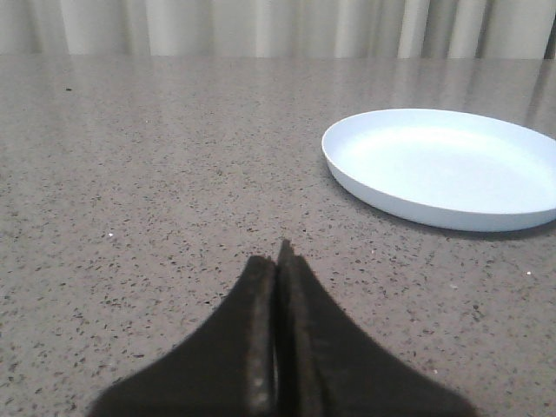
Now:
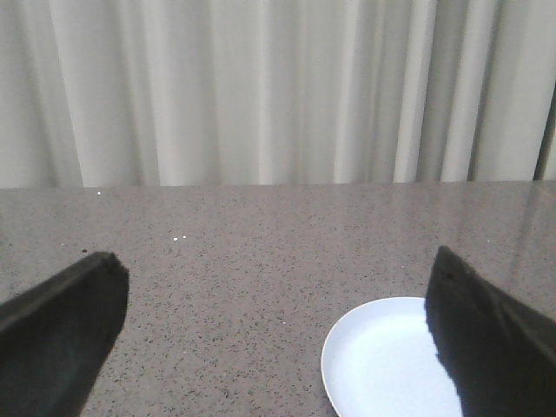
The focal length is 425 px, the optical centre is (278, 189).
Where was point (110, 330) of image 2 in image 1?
on the gripper
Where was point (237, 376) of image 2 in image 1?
[232, 163]
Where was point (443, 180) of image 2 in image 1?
[450, 56]
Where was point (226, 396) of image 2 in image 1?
[219, 175]
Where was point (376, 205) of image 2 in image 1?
[380, 70]
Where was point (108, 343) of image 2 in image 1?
on the gripper
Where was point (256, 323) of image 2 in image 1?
[252, 134]
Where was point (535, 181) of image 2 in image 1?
[546, 59]
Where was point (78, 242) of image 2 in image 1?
[62, 85]
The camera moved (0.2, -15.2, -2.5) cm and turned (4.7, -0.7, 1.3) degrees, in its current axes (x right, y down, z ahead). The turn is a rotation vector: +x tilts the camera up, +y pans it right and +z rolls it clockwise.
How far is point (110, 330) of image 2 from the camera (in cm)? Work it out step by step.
Same point in image 1: it moves with the camera, so can't triangulate
Depth ≈ 9.0 cm
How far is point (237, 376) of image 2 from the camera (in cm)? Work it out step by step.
Same point in image 1: (232, 163)
Lens distortion: small
Corrected for the turn = (232, 163) rotated by (-4.7, 0.7, -1.3) degrees = (237, 199)
Disparity in y = 199 - 376 = -177 px
Pixels from centre = 199 - 189 = 10 px
Depth = (focal length × move down - pixels from centre × move ahead) / disparity = (425 × (-15.2) - 10 × (-2.5)) / (-177) = (-6460 - (-25)) / (-177) = -6435 / (-177) = 36.4 cm
